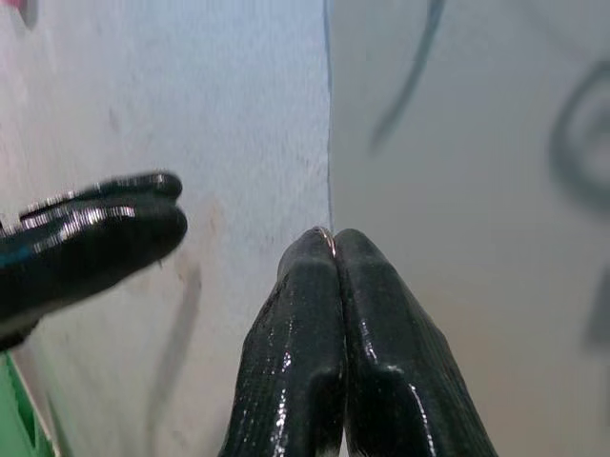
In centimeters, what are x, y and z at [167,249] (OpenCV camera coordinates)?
(-4.2, 0.8, 11.9)

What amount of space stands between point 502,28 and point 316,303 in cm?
8.1

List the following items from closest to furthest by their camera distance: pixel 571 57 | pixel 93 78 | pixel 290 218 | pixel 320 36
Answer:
pixel 571 57 < pixel 320 36 < pixel 290 218 < pixel 93 78

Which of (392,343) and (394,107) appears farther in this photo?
(394,107)

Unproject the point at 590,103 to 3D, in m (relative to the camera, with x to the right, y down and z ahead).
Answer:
(0.063, -0.027, 0.083)

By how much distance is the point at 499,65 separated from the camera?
0.09 m

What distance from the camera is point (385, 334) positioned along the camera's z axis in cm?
6.1

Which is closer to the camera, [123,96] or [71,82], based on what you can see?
[123,96]

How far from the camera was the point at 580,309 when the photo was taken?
93 mm

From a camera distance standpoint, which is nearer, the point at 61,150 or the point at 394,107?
the point at 394,107

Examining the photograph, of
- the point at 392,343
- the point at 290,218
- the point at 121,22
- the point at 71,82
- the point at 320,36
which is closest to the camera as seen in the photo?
the point at 392,343

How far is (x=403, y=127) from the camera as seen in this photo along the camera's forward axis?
0.12m

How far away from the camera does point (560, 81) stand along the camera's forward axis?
86 millimetres

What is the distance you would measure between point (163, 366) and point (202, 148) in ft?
0.69

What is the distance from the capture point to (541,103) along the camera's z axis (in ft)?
0.29

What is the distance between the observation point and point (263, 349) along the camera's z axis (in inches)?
2.41

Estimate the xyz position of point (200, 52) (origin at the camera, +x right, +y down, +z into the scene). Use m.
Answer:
(-0.051, -0.085, 0.188)

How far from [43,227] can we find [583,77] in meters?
0.14

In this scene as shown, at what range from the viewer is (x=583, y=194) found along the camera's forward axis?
0.09 meters

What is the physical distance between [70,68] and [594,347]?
41.1cm

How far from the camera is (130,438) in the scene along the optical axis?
478 mm

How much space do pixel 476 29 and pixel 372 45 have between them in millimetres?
33

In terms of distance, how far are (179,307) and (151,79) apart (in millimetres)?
154
